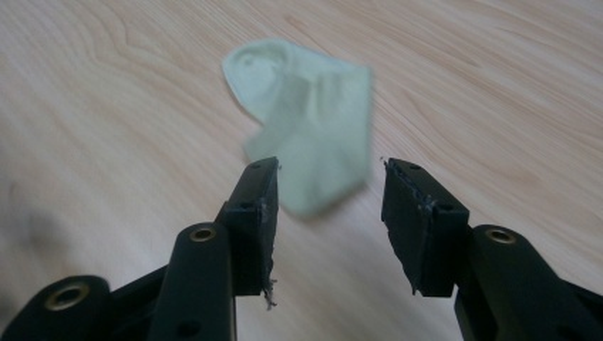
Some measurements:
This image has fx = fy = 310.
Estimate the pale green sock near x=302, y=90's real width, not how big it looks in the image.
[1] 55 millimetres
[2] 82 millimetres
2
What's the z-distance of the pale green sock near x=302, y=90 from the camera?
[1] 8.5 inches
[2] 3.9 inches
1
